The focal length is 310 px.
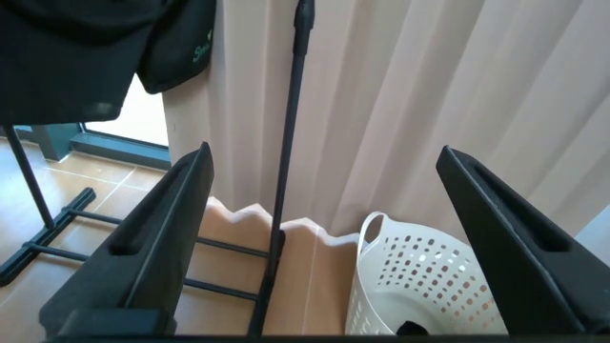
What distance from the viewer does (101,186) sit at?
1241mm

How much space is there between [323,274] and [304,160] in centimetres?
41.4

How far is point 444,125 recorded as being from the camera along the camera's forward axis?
0.86 m

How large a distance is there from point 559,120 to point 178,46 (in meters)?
0.99

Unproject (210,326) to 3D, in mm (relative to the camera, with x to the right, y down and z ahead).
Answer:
(-272, 449, 892)

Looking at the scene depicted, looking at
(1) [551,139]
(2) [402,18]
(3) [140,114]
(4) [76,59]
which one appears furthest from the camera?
(3) [140,114]

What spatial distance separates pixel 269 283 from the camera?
1.00 metres

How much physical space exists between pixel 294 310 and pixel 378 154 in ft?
1.84

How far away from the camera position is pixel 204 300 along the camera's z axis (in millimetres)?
951

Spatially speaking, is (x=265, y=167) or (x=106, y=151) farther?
(x=106, y=151)

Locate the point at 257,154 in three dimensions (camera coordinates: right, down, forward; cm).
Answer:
(-16.3, -6.3, 110.6)

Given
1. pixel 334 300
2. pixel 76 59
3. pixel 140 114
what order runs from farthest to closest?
1. pixel 140 114
2. pixel 334 300
3. pixel 76 59

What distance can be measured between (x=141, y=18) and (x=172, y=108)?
0.38 metres

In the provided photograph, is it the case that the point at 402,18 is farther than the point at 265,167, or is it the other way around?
the point at 265,167

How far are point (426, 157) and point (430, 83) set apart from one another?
8.71 inches

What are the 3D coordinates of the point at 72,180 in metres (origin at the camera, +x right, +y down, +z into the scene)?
(-0.942, 0.033, 1.242)

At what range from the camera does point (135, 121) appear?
4.471 feet

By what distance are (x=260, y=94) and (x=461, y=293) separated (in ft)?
2.79

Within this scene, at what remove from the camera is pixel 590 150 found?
864 mm

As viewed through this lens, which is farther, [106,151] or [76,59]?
[106,151]

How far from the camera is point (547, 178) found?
3.064 feet

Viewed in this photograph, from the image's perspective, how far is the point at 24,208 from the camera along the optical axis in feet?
3.63

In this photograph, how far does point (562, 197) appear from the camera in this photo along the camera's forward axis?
971 millimetres
